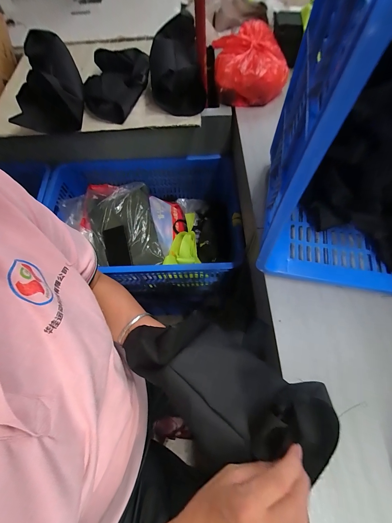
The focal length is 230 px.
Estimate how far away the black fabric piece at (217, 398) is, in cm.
29.7
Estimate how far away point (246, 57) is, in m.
0.623
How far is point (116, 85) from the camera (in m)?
0.642
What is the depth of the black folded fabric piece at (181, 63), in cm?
64.2
